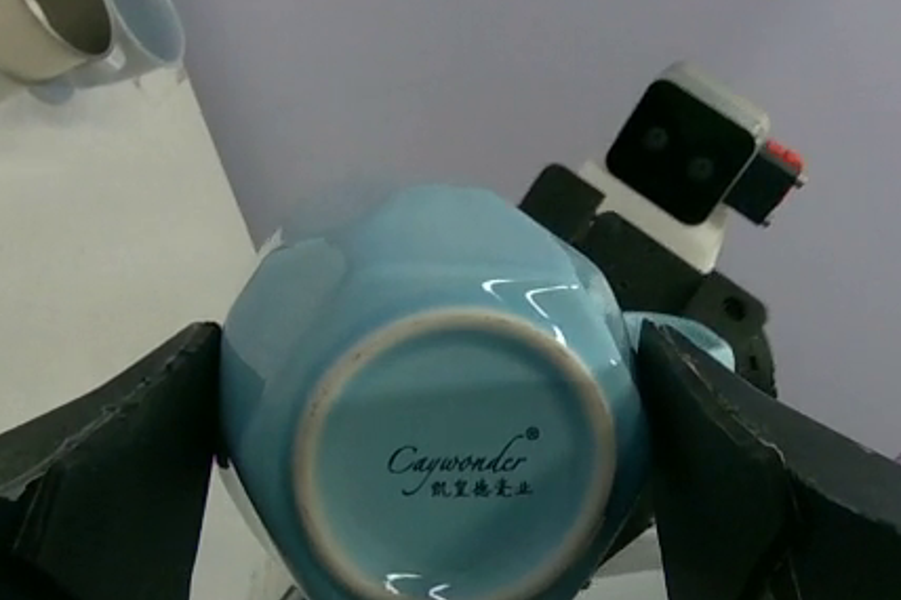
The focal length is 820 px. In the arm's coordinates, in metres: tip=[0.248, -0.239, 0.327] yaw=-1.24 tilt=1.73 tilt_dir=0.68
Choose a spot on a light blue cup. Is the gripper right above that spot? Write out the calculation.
Light blue cup: at (436, 436)
Going straight down, the gripper lands: left of the image
Gap right in the image: about -0.012 m (measured parallel to the ground, though from here the point appears right of the landing spot)
Gap up in the image: about -0.031 m
Image right, in the arm's axes = (cos(yaw), sin(yaw)) = (cos(-1.24), sin(-1.24)) = (0.325, -0.946)
Image up, in the arm's axes = (-sin(yaw), cos(yaw)) = (0.946, 0.325)
Move = gap right * image right + gap up * image up = -0.012 * (0.325, -0.946) + (-0.031) * (0.946, 0.325) = (-0.033, 0.001) m
Goal = tip + move = (0.248, -0.239) + (-0.033, 0.001) = (0.215, -0.238) m
Distance to move = sqrt((-0.033)^2 + 0.001^2) = 0.033 m
Lined up (within 0.02 m)? 0.033 >= 0.02, so no
